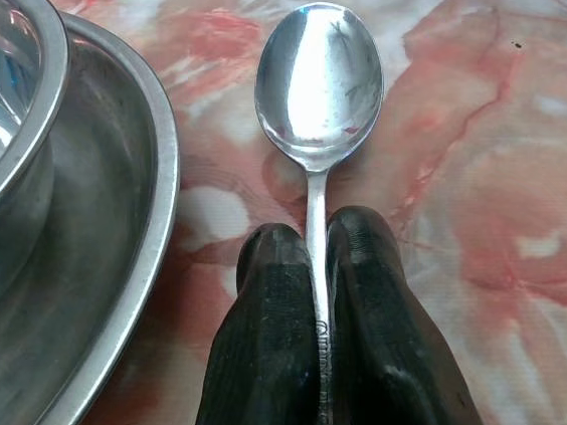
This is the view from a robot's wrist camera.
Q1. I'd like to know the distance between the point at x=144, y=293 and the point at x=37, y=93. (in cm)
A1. around 4.8 centimeters

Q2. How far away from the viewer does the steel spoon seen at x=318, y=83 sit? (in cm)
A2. around 12.9 centimeters

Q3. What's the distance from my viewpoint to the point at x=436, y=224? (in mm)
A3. around 125 millimeters

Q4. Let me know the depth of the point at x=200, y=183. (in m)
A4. around 0.136 meters

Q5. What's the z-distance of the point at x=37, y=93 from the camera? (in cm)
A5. around 8.6 centimeters

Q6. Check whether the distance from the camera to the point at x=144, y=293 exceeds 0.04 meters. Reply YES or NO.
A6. YES

